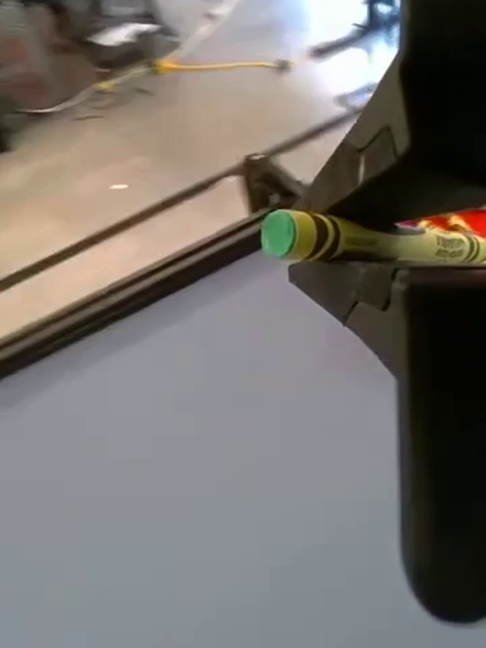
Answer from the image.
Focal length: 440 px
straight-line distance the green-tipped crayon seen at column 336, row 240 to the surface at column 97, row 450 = 23 cm
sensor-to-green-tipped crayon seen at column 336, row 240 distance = 8 cm
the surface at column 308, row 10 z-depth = 268 cm
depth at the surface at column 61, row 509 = 25 cm
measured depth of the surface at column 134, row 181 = 191 cm
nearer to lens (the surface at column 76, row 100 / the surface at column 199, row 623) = The surface at column 199, row 623
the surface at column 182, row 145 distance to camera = 201 cm
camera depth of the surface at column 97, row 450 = 26 cm
